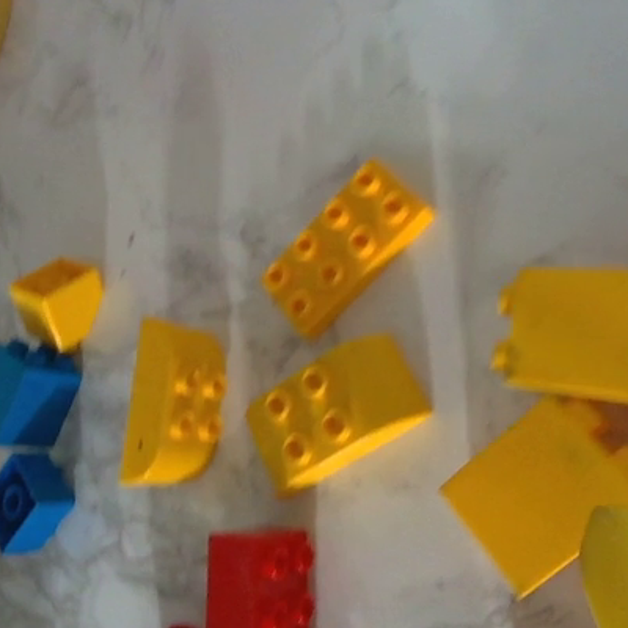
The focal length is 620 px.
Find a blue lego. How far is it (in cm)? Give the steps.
Position in the image: (25, 393)
Opposite edges: (2, 445), (44, 347)
Size in pixels = √((44 - 2)² + (445 - 347)²) = 107 px
Real size ≈ 4.7 cm
Depth = focal length × real size / size in pixels = 620 × 4.7 / 107 = 27.2 cm
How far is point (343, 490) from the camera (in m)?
0.212
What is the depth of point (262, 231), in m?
0.257
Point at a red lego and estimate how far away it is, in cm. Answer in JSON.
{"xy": [259, 617], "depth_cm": 18.6}
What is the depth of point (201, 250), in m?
0.274
